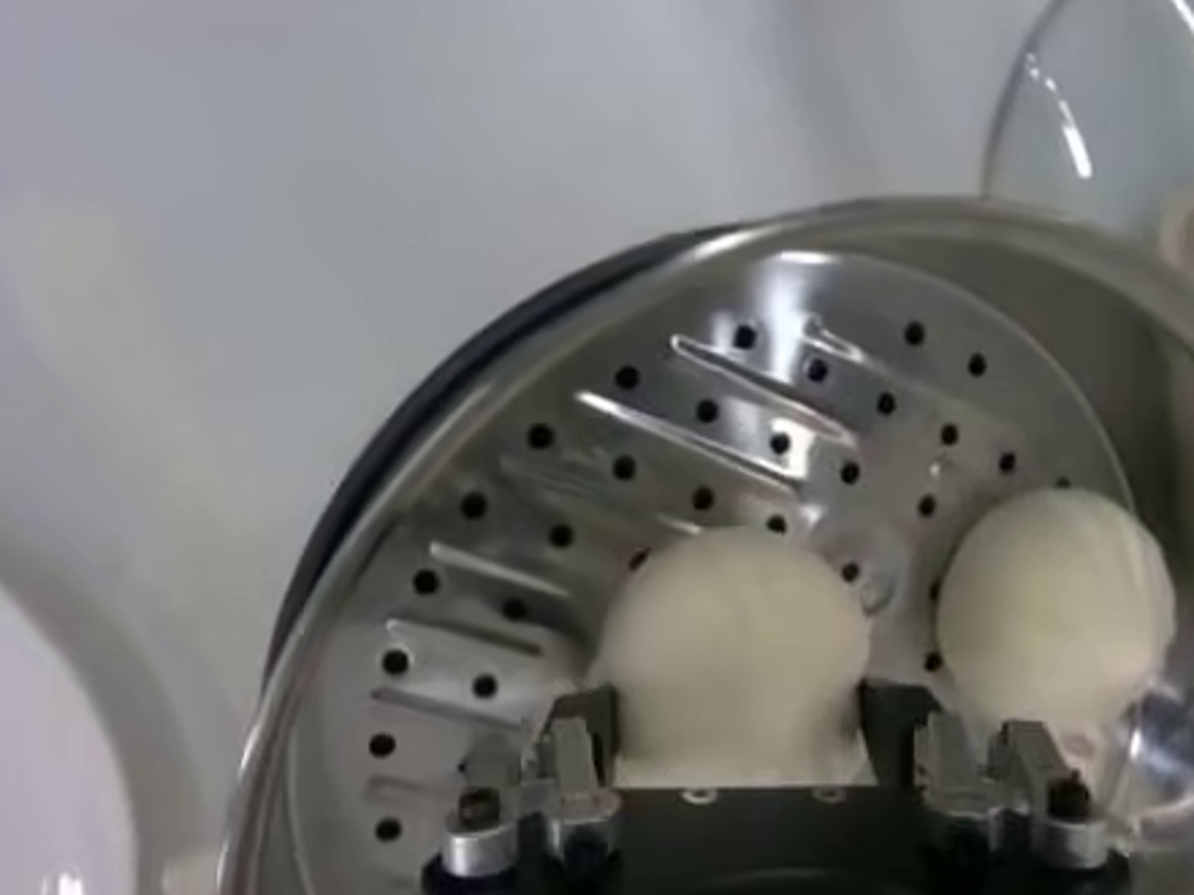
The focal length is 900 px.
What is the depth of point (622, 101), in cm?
37.2
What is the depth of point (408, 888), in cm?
24.8
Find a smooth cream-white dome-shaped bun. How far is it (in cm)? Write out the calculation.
Location: (1059, 603)
Edge pixels: (937, 611), (1173, 611)
Size in pixels = 1173 - 937 = 236 px
Real size ≈ 6.8 cm
Distance = focal length × real size / size in pixels = 900 × 6.8 / 236 = 25.9 cm
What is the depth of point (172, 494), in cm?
34.2
